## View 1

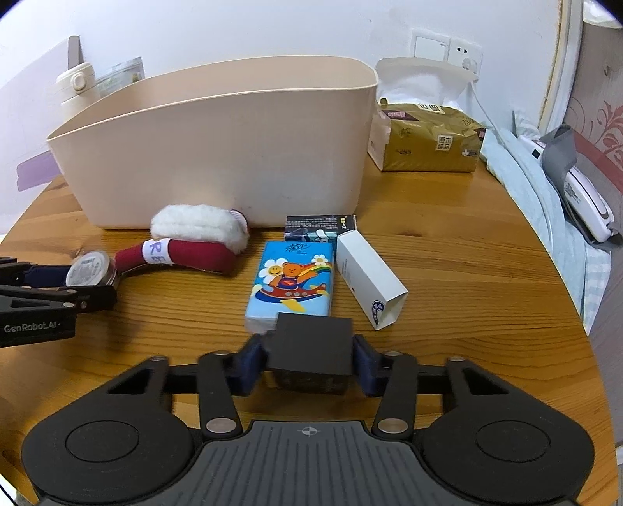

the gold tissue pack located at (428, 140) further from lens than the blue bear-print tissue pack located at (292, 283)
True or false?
true
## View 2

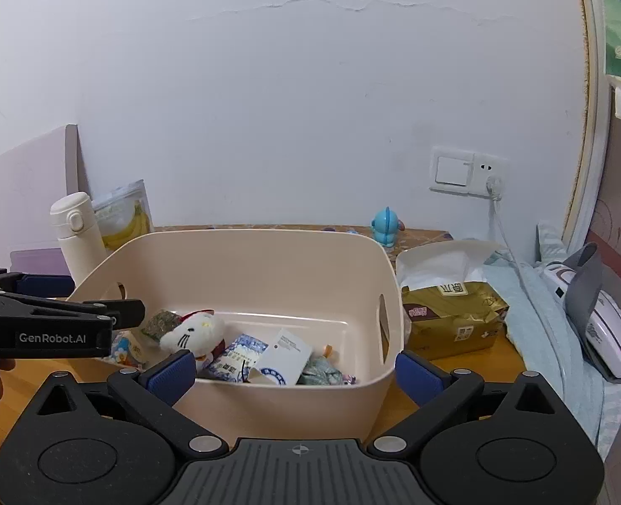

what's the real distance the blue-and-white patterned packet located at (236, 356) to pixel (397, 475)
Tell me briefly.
Approximately 0.274 meters.
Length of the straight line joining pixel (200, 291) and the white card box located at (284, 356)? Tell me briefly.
roughly 0.187 meters
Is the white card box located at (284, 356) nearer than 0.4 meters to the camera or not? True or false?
true
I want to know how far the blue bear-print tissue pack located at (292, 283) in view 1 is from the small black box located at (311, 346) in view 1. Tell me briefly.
Close to 0.056 meters.
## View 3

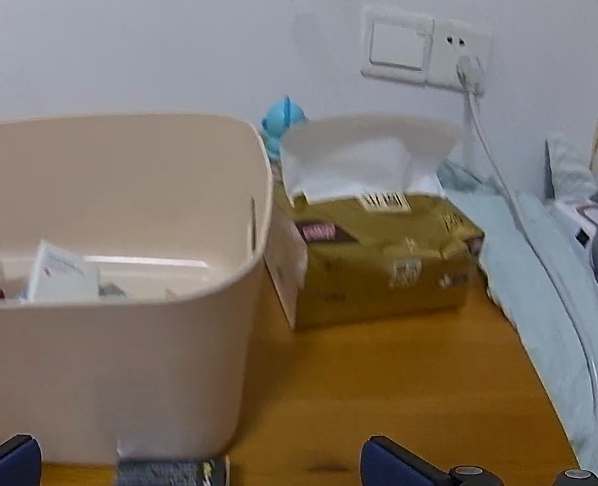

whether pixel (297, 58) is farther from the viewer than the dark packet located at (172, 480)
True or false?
true
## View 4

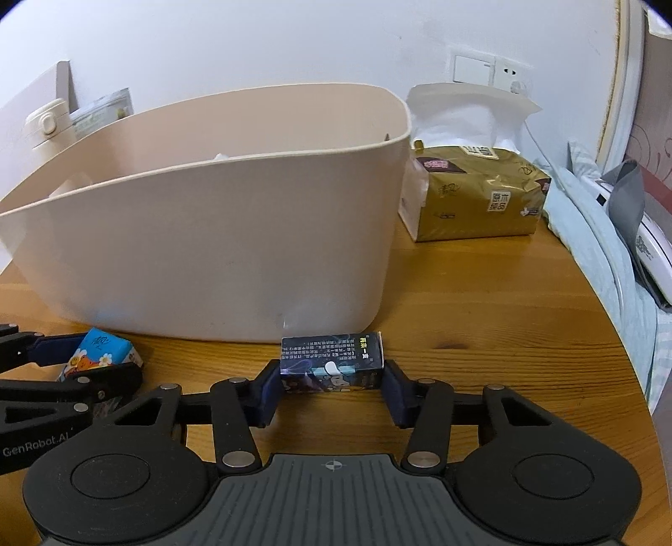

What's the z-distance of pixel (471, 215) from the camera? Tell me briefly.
0.232 meters or so.
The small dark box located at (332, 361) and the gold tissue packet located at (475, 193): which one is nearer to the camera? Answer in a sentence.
The small dark box is closest.
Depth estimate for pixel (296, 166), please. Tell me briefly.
0.091 meters from the camera.
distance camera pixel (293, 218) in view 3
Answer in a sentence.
The depth is 0.308 meters.
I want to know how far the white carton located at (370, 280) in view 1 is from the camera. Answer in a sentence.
Its depth is about 0.163 meters.
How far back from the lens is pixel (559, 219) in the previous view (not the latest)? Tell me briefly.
Looks like 0.478 meters.
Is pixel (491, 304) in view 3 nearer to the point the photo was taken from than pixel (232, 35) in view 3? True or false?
true
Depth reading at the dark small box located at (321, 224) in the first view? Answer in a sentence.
I'd say 0.205 meters.
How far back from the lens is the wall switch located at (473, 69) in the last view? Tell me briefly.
Depth: 0.403 meters.
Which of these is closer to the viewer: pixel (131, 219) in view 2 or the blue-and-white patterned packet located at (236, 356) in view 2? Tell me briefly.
the blue-and-white patterned packet located at (236, 356) in view 2
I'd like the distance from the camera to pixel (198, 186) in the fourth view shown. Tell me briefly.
Looks like 0.094 meters.
